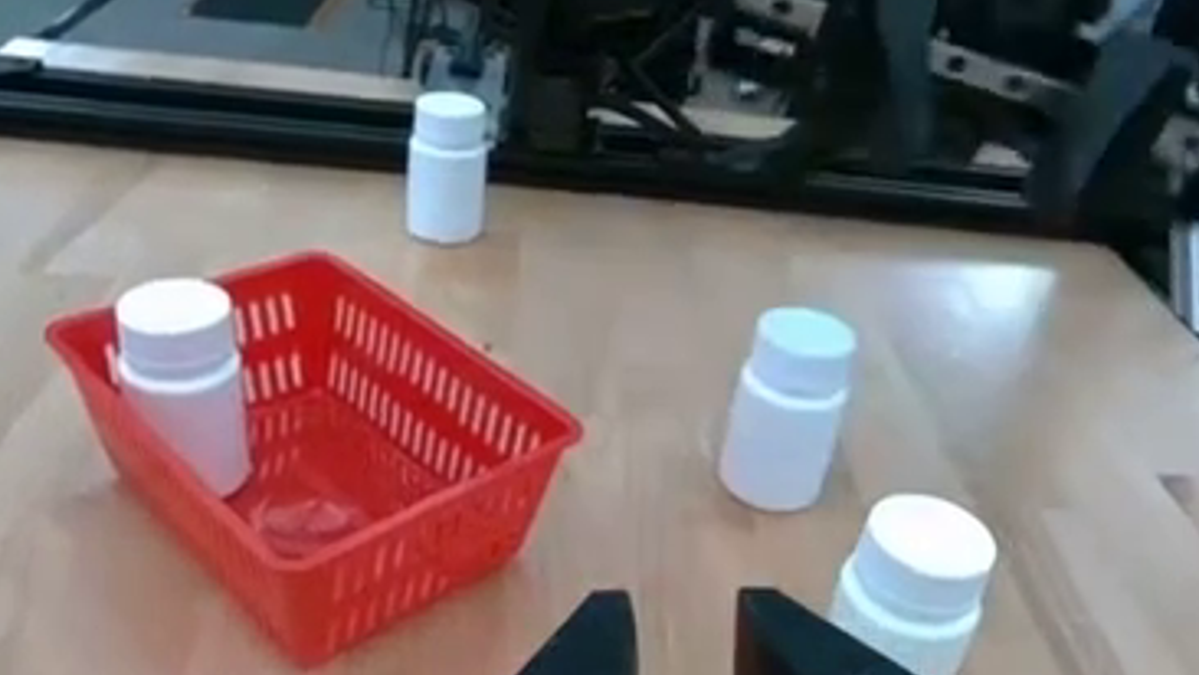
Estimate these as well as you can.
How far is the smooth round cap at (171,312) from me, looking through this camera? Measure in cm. 34.2
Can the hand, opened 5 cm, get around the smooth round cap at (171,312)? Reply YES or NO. YES.
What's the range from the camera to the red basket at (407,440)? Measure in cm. 40.3
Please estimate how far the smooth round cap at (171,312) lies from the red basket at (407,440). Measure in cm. 9.9
